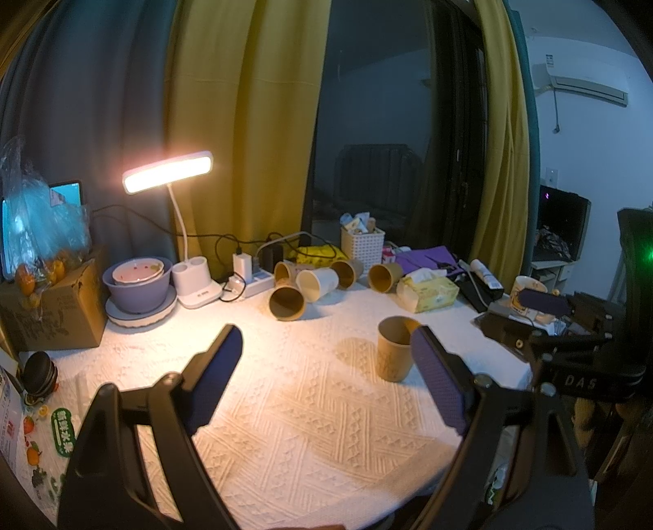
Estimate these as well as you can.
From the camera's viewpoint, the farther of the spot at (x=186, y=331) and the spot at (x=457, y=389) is the spot at (x=186, y=331).
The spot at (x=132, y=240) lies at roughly 45.0 cm from the camera.
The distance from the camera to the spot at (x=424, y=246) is 125.3 cm.
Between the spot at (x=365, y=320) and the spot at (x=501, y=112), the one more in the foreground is the spot at (x=365, y=320).
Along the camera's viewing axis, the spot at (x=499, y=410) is 5.5 cm out.
